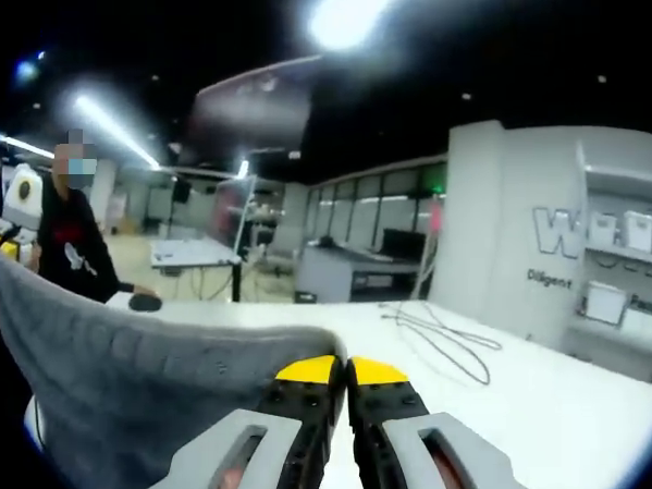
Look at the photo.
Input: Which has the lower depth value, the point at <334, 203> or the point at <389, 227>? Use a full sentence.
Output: Between the point at <389, 227> and the point at <334, 203>, the nearer to the camera turns out to be the point at <389, 227>.
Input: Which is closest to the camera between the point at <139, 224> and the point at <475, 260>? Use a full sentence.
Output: Between the point at <139, 224> and the point at <475, 260>, the lens is nearest to the point at <475, 260>.
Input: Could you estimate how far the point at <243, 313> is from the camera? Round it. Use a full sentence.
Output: Relative to the camera, the point at <243, 313> sits at a depth of 0.6 m.
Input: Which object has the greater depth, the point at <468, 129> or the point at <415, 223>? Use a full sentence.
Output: Comparing the point at <468, 129> with the point at <415, 223>, the object at greater depth is the point at <415, 223>.
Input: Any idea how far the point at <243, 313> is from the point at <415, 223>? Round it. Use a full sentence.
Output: Measured point to point, the point at <243, 313> and the point at <415, 223> are 3.6 m apart.
